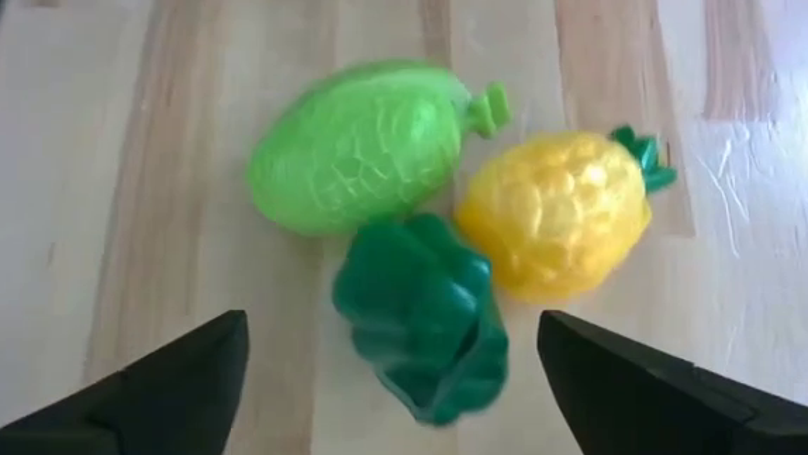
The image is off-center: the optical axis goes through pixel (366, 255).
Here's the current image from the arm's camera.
> Find the displacement vector from the gripper fingertips to the yellow pineapple, in centimetres, with components along the camera axes, x forward, y left, z up.
(1.0, -4.0, 2.9)
> Please determine the vector pointing from the gripper's fingertips to the dark green pepper, with components in centimetres along the camera axes (x forward, y left, z up).
(-0.3, -0.2, 0.8)
